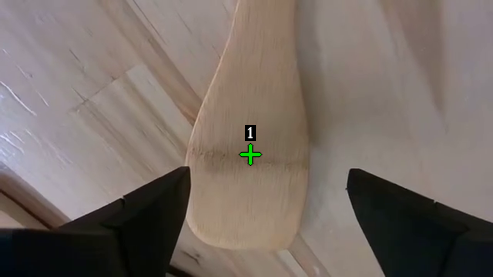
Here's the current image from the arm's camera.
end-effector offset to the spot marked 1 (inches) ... left: 0.4, up: 0.4, forward: 0.4
